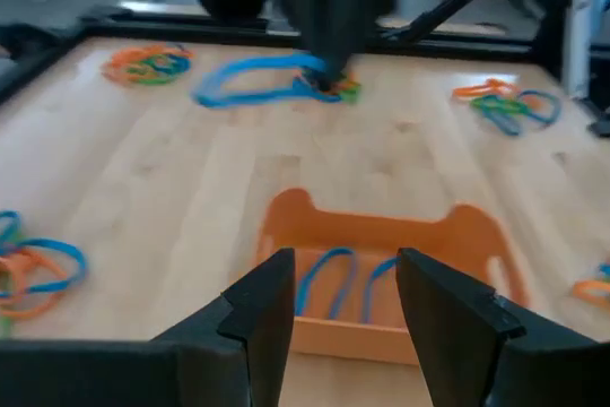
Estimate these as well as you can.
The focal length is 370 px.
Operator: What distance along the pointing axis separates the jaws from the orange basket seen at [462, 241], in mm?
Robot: 143 millimeters.
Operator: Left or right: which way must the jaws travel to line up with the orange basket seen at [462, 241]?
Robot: Right, judging by the image.
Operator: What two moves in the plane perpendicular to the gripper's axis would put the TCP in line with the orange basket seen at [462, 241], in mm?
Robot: It's 97 millimeters right and 58 millimeters down.
